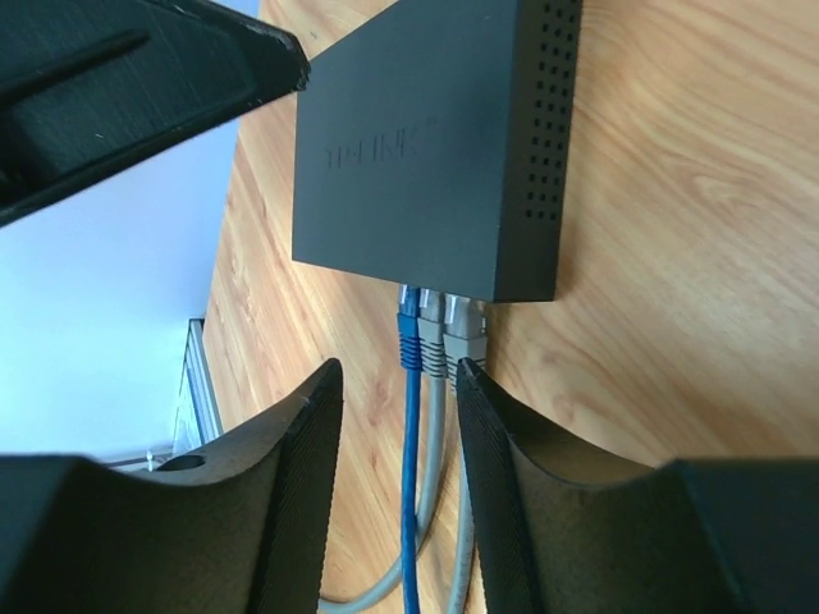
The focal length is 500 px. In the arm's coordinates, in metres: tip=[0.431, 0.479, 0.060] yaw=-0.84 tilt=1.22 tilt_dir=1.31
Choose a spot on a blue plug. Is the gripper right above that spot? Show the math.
Blue plug: pixel (407, 338)
Spot straight below the gripper: (497, 366)
Offset right in the image: about -0.033 m
Offset up in the image: about 0.010 m
Image right, in the arm's axes = (cos(yaw), sin(yaw)) = (cos(-0.84), sin(-0.84)) = (0.667, -0.745)
Image up, in the arm's axes = (-sin(yaw), cos(yaw)) = (0.745, 0.667)
Move = offset right * image right + offset up * image up = -0.033 * (0.667, -0.745) + 0.010 * (0.745, 0.667) = (-0.015, 0.031) m
Target = tip + move = (0.431, 0.479) + (-0.015, 0.031) = (0.416, 0.510) m
Length of the move = sqrt((-0.015)^2 + 0.031^2) = 0.034 m
Lined up (within 0.02 m)? 0.034 >= 0.02, so no
